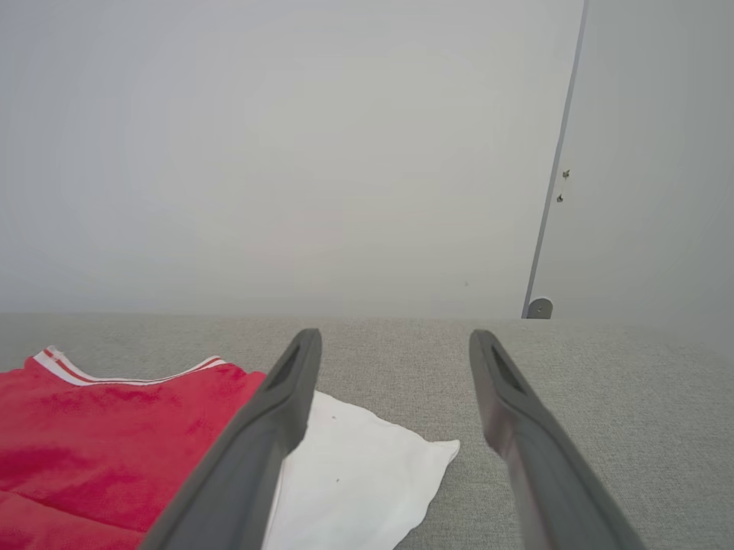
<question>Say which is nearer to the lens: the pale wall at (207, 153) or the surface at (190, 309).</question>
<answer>The pale wall at (207, 153).</answer>
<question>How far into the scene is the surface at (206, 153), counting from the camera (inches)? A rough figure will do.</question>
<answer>20 in.</answer>
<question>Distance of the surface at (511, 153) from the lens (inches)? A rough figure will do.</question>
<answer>20 in.</answer>
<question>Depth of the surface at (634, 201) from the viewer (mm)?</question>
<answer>554 mm.</answer>
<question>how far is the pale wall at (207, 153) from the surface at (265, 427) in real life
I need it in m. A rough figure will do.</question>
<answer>0.52 m.</answer>
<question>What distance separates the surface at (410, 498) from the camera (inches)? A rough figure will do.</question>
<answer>8 in.</answer>
